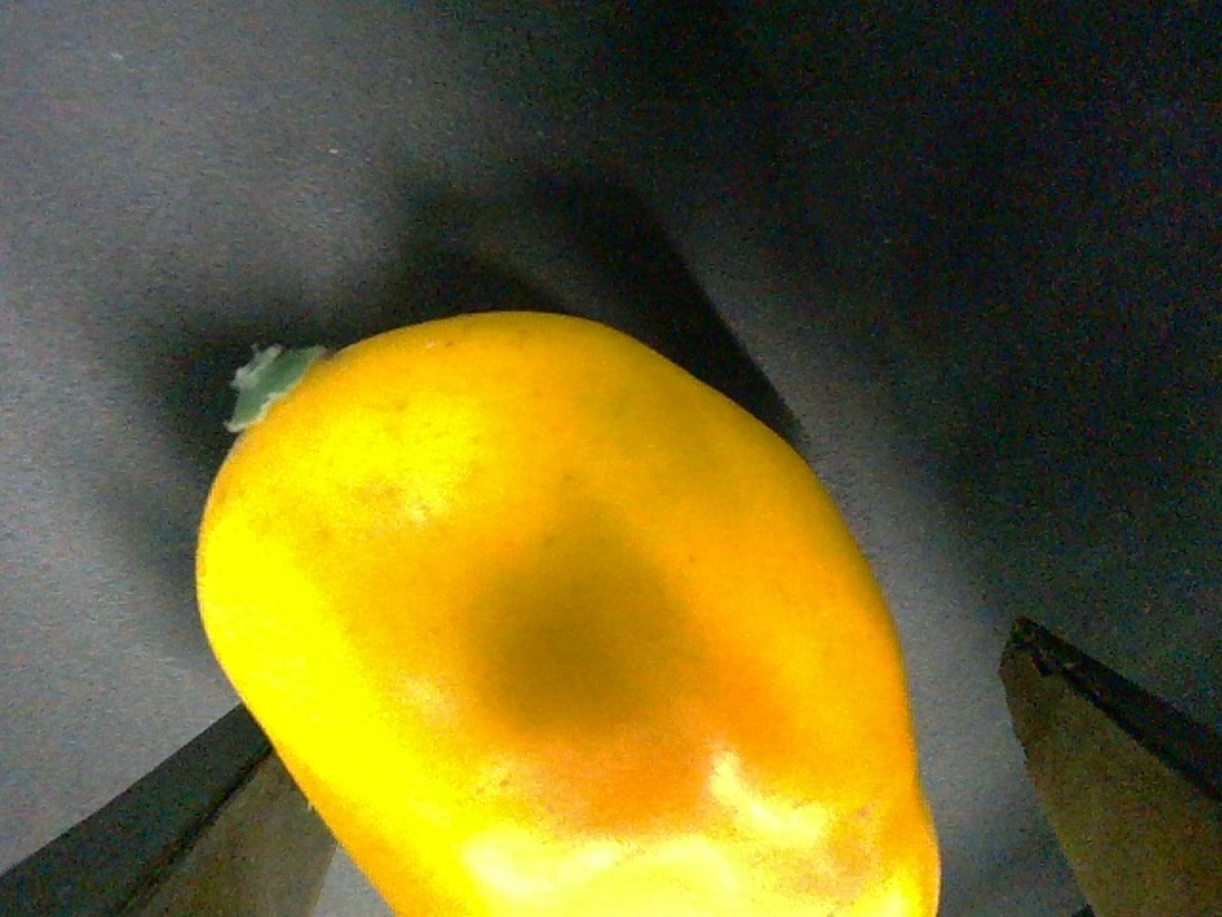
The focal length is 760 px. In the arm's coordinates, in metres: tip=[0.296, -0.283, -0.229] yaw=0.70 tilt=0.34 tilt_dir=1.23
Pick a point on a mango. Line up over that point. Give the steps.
Mango: pixel (571, 650)
Spot straight below the gripper: (672, 638)
Offset right in the image ≈ -0.020 m
Offset up in the image ≈ 0.018 m
Image right, in the arm's axes = (cos(yaw), sin(yaw)) = (cos(0.70), sin(0.70)) = (0.765, 0.644)
Image up, in the arm's axes = (-sin(yaw), cos(yaw)) = (-0.644, 0.765)
Move = offset right × image right + offset up × image up = -0.020 × (0.765, 0.644) + 0.018 × (-0.644, 0.765) = (-0.027, 0.001) m
New position = tip + move = (0.296, -0.283) + (-0.027, 0.001) = (0.269, -0.282) m
Distance to move = √((-0.027)² + 0.001²) = 0.027 m
Lined up before the move (within 0.02 m)? 0.027 ≥ 0.02, so no
